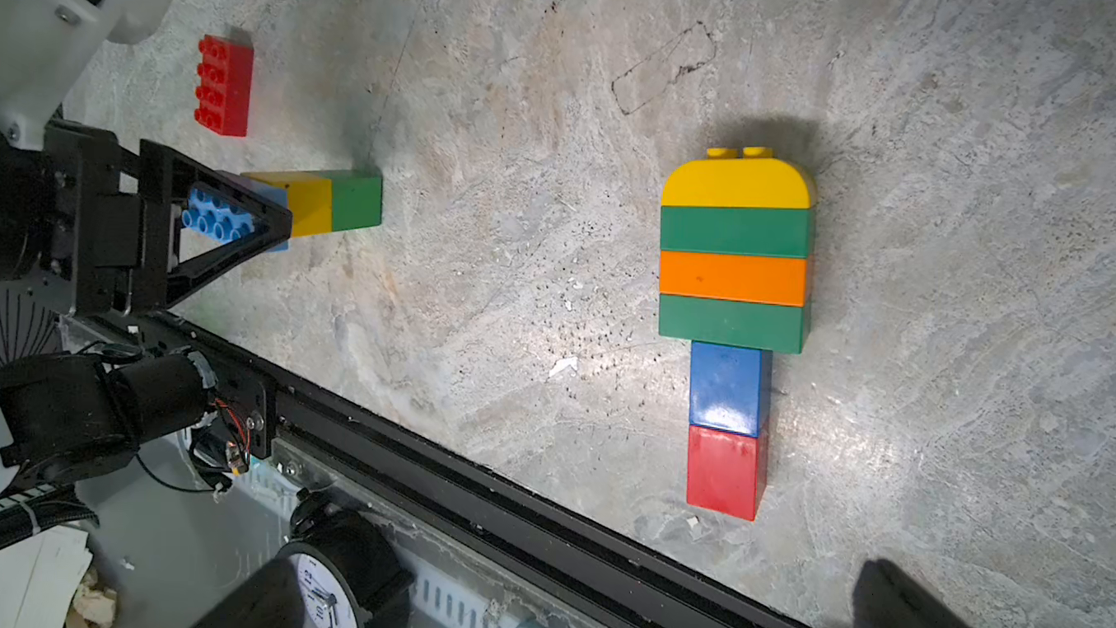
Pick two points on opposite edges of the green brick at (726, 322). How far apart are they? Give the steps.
True size ~ 6.3 cm
Edge pixels: (658, 316), (805, 331)
Apparent size = sqrt((805 - 658)**2 + (331 - 316)**2) = 148 px
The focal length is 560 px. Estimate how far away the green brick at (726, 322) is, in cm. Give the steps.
Depth = focal length * true size / apparent size = 560 * 6.3 / 148 = 23.8 cm
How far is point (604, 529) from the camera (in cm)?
33.4
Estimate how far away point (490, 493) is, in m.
0.376
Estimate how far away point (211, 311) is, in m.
0.500
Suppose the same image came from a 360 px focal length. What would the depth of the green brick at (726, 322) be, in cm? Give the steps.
Depth = focal length * true size / apparent size = 360 * 6.3 / 148 = 15.3 cm
